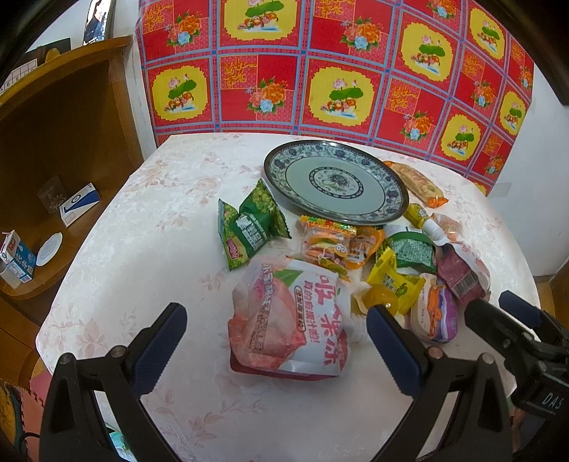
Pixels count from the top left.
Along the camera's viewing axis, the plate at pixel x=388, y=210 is 214 millimetres out.
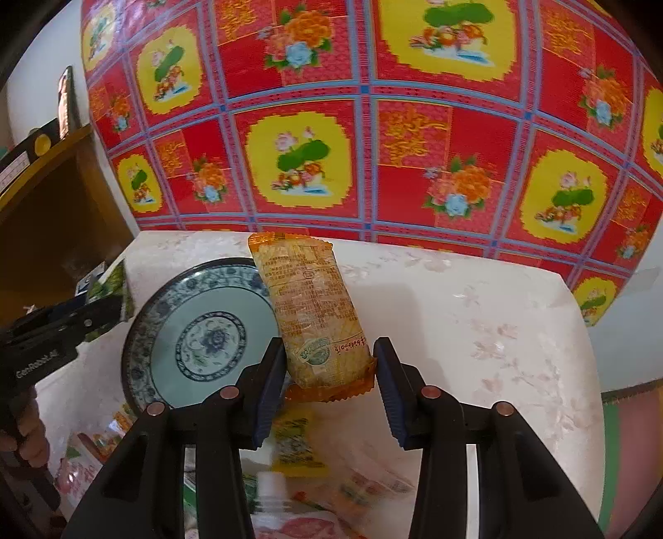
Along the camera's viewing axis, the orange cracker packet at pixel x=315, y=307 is 122 millimetres out.
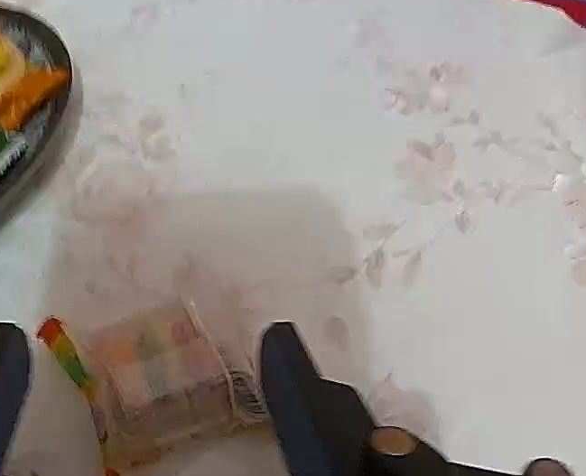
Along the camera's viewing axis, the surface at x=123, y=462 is 125 millimetres out.
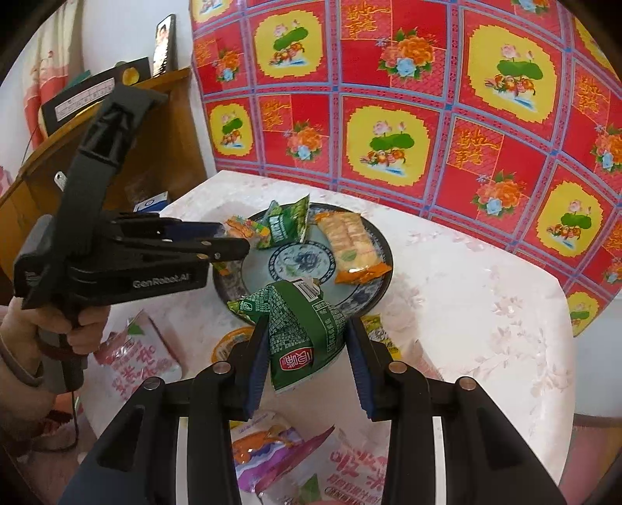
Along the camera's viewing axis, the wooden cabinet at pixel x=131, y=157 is 557 millimetres out.
